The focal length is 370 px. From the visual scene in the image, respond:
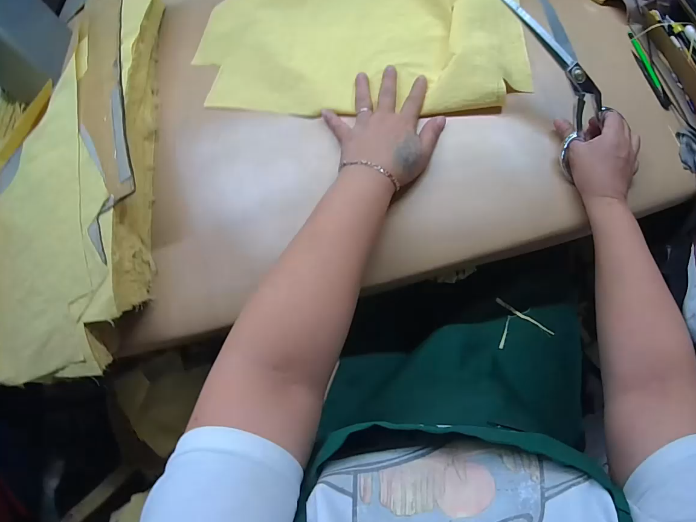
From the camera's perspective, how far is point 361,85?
14.92 inches

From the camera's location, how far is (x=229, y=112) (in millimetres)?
409

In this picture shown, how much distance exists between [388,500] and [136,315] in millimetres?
339

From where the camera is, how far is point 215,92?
41.1cm

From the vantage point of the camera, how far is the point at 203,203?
1.308 ft

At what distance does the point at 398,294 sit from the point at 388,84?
1.698 ft

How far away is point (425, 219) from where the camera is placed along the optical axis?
36.1 cm

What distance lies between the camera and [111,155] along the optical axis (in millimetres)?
341

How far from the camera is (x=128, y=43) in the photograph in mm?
353

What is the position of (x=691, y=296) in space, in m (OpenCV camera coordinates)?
(0.460, 0.051, 0.340)

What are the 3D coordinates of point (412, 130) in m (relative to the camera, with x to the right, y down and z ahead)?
(0.061, -0.127, 0.344)

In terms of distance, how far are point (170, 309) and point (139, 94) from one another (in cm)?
27.9

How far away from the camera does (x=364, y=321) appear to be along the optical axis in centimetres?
82.5

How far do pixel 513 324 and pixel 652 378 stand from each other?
224 mm

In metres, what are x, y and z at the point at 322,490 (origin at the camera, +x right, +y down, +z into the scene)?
(-0.018, 0.133, 0.187)

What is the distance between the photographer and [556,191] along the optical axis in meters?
0.346
